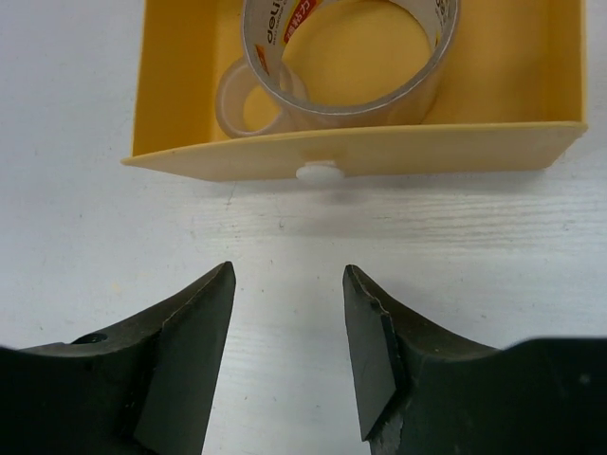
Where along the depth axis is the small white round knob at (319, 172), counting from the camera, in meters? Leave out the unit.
0.159
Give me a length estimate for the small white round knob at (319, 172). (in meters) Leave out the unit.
0.020
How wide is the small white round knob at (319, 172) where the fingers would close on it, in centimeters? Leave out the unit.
1.1
